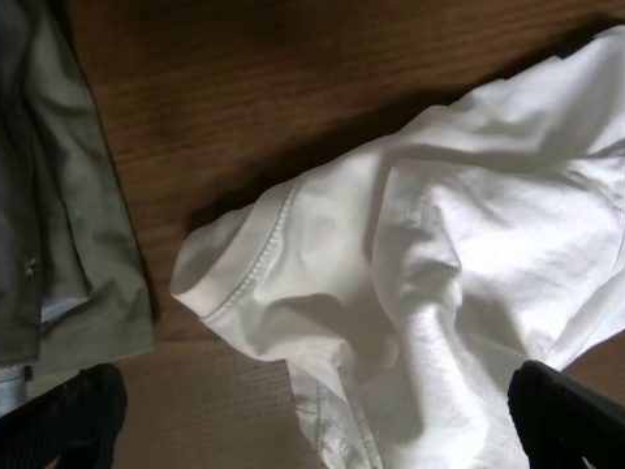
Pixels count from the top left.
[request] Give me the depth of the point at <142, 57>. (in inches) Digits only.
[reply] 7.9
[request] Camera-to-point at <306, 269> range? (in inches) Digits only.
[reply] 7.6
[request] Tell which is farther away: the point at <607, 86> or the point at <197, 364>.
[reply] point at <197, 364>
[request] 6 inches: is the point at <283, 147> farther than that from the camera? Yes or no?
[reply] Yes.
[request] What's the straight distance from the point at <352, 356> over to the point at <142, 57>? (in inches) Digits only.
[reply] 6.7
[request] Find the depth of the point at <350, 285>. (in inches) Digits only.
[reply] 7.7
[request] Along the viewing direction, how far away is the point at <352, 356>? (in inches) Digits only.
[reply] 7.4
